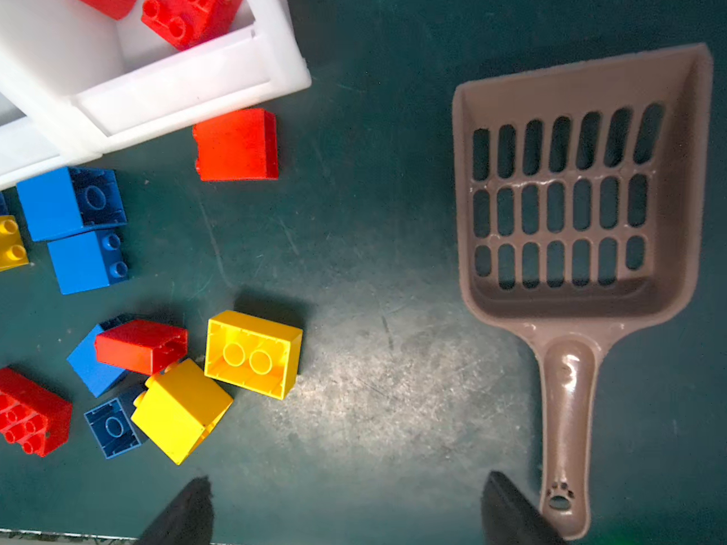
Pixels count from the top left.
<question>Judging by the camera image, is 'the gripper is not to the left of the brown slotted scoop located at (573, 203)' true or false?</question>
<answer>false</answer>
<question>Suppose the photo fades out column by column, beginning on the right. Is the brown slotted scoop located at (573, 203) gone before the middle of the picture?</question>
<answer>yes</answer>
